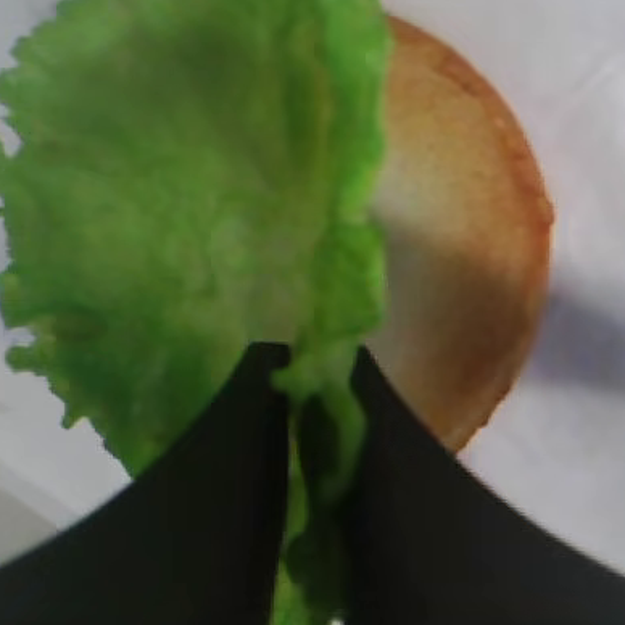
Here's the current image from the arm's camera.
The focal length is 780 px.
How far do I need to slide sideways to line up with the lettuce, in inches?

0.8 inches left.

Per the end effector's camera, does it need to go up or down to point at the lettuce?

Up.

